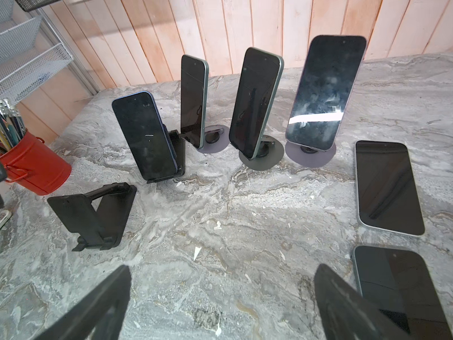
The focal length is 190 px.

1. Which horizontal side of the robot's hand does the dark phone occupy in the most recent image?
Left.
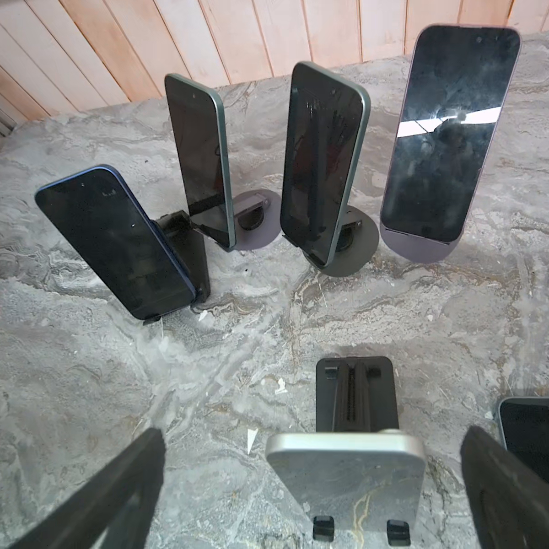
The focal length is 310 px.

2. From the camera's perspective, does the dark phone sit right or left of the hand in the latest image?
Left.
